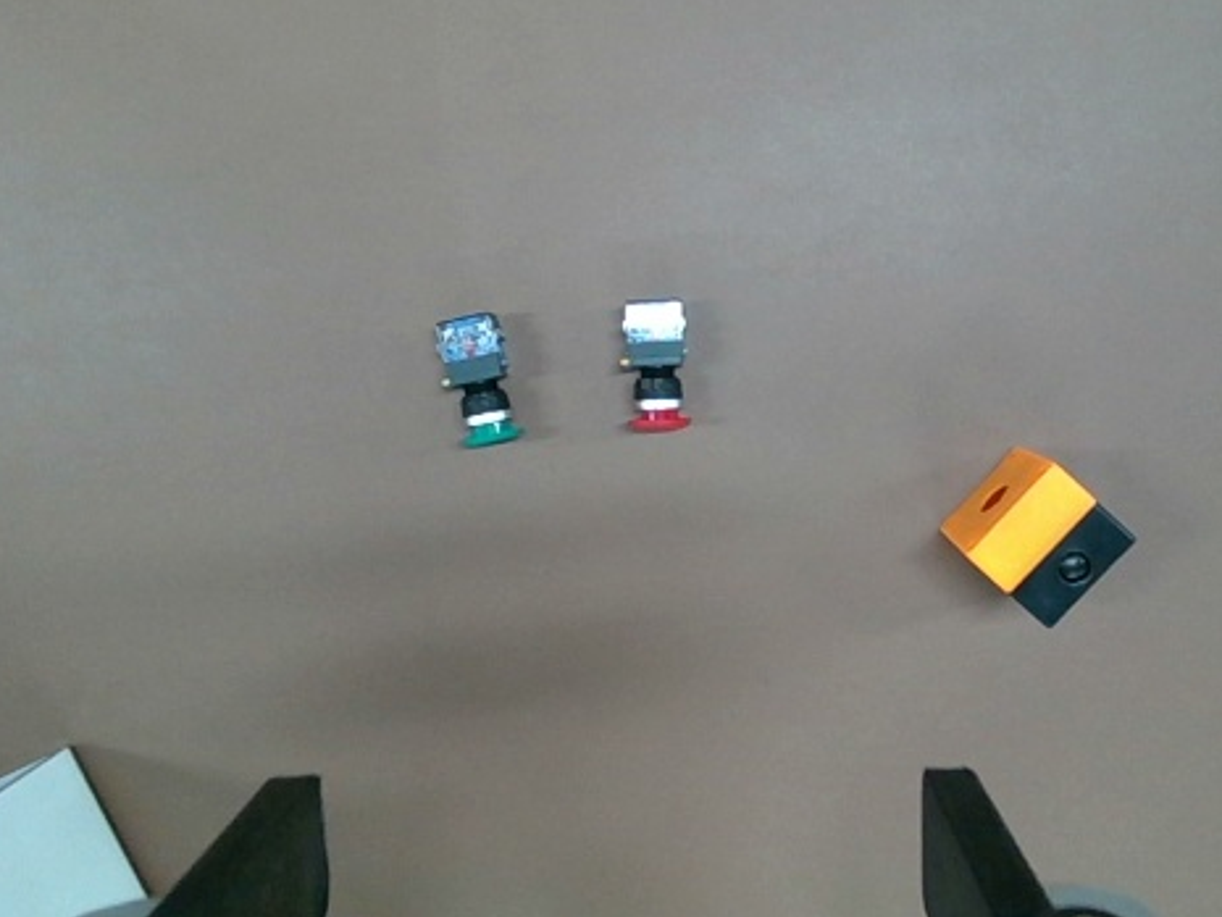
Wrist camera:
How much jaw opening does the orange block require? No need to be exact. Tell me briefly. -> Just about 7cm.
